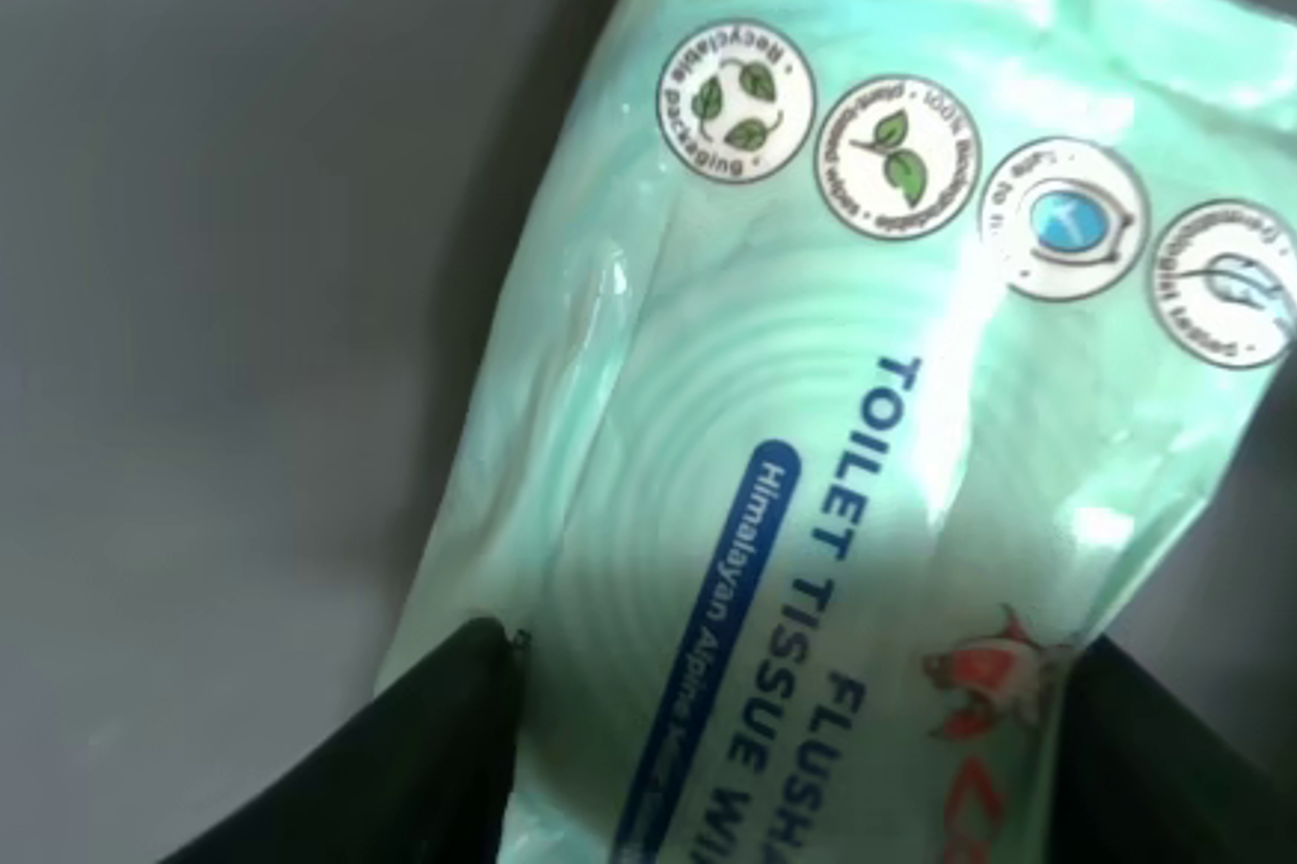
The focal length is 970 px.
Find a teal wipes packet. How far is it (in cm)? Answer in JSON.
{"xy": [969, 182], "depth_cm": 8.1}
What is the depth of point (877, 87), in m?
0.083
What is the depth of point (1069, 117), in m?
0.082
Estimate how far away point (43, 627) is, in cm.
11.8
